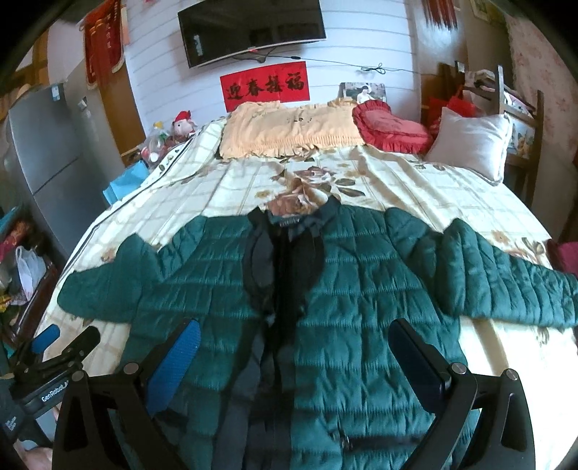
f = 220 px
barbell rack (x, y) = not in this picture
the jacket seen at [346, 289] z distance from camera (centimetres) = 27
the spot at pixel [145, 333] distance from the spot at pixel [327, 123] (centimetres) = 99
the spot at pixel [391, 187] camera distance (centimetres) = 48
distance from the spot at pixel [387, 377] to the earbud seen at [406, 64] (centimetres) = not visible
